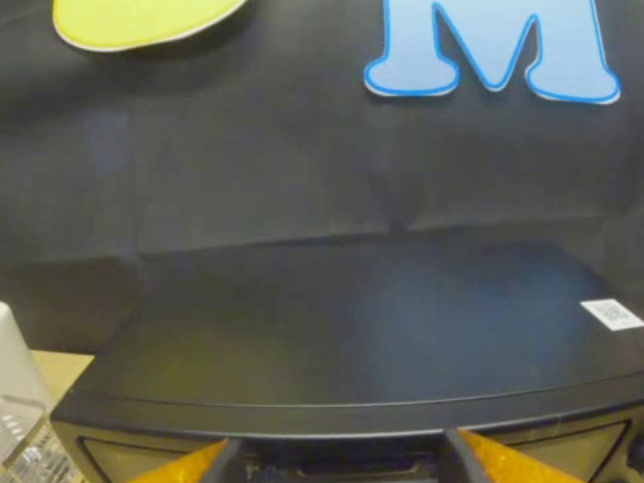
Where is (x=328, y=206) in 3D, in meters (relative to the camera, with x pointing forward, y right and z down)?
(0.475, 0.007, -0.045)

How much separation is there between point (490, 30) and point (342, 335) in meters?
0.429

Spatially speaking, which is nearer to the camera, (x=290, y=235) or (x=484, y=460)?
(x=484, y=460)

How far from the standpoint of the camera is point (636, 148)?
45.2 cm

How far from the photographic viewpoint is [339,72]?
0.431m

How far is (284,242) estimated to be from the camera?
19.12 inches

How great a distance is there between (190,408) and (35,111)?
18.56 inches

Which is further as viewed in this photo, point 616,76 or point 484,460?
point 616,76

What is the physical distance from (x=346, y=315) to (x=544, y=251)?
0.193 metres

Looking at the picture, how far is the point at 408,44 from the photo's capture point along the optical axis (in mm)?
419

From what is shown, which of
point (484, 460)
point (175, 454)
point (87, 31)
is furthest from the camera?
point (87, 31)

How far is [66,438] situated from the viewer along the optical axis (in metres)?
0.154

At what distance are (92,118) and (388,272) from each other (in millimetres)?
390

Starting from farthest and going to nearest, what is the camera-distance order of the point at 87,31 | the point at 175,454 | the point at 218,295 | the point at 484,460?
1. the point at 87,31
2. the point at 218,295
3. the point at 175,454
4. the point at 484,460

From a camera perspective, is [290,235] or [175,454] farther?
[290,235]

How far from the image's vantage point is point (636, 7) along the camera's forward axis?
37.2cm

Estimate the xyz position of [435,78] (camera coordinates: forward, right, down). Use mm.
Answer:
(429, 124, -206)

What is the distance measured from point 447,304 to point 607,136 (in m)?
0.411

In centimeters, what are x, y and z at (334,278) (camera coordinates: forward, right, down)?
(29.1, 0.8, 2.9)

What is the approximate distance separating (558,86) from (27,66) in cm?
65.2

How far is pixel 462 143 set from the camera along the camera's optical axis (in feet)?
1.484

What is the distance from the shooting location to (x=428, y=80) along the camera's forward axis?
43.0 centimetres

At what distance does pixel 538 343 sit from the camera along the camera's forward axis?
0.625ft
